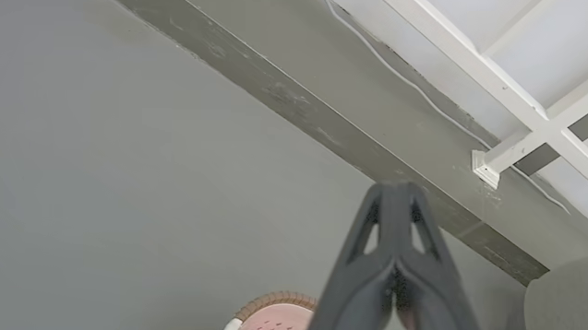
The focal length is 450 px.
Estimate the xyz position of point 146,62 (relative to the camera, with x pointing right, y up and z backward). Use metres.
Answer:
(-0.204, 0.145, -0.681)

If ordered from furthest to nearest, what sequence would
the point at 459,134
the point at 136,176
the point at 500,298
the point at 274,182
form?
1. the point at 459,134
2. the point at 500,298
3. the point at 274,182
4. the point at 136,176

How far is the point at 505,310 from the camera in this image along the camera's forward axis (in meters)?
0.790

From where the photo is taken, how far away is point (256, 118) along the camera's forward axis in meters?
0.731

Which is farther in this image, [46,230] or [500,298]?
[500,298]

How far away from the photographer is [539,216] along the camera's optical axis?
0.928 m

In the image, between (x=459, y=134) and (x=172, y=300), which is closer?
(x=172, y=300)

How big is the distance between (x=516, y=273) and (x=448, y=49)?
47.1cm

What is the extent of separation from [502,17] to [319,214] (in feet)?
1.988

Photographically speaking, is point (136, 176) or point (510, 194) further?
point (510, 194)

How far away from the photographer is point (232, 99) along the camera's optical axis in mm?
729

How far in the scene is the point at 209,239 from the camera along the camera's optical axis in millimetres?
573

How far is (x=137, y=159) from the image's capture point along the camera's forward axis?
585 millimetres

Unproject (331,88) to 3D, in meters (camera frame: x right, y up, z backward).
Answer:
(0.065, 0.128, -0.760)

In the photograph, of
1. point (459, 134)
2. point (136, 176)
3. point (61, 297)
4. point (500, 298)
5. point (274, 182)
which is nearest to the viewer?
point (61, 297)

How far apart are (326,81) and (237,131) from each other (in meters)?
0.176

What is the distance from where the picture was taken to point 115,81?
637mm

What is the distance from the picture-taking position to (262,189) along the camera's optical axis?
660 millimetres

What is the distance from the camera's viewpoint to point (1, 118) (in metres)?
0.532

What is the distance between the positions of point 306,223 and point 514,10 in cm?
64.8

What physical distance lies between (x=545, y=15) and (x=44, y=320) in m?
0.977

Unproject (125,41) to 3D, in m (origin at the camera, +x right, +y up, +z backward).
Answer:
(-0.232, 0.174, -0.681)

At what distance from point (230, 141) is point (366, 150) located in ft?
0.749
